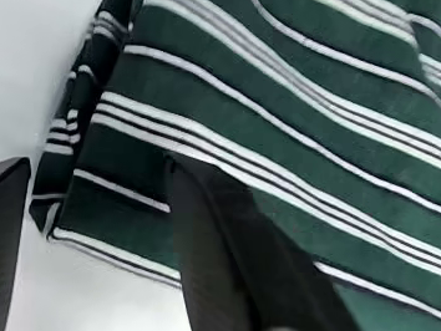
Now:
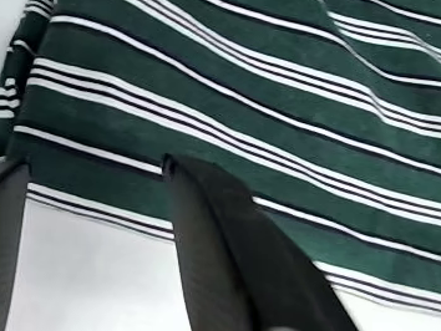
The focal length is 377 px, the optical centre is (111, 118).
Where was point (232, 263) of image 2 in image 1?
on the gripper
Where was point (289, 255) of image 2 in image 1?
on the gripper
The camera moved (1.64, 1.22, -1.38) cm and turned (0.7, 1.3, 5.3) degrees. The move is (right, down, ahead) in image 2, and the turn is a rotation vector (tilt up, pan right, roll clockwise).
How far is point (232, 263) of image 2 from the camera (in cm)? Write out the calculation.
Same point in image 1: it moves with the camera, so can't triangulate
Depth: about 6.1 cm
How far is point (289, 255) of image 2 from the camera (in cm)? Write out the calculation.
Same point in image 1: it moves with the camera, so can't triangulate
Depth: about 6.2 cm
